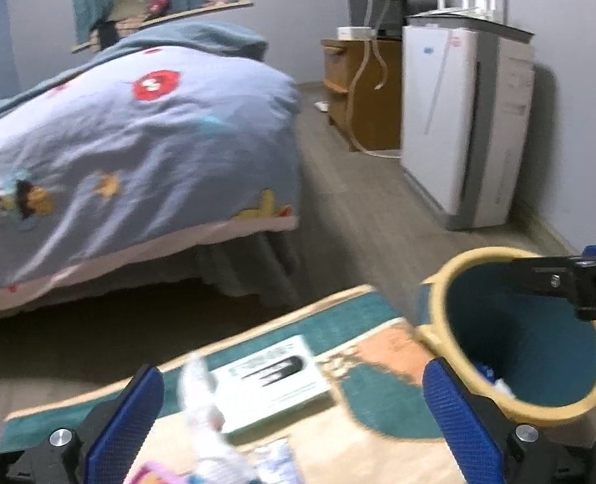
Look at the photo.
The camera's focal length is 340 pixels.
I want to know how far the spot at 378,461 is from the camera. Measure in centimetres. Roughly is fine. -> 24cm.
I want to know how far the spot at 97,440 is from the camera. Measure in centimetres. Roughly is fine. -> 6cm.
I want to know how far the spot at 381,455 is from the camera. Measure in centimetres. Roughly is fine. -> 24cm.
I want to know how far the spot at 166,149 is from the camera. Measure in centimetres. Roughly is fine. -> 41cm.
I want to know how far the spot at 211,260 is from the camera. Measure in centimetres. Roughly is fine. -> 53cm.
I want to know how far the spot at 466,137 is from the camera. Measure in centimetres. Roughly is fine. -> 75cm.
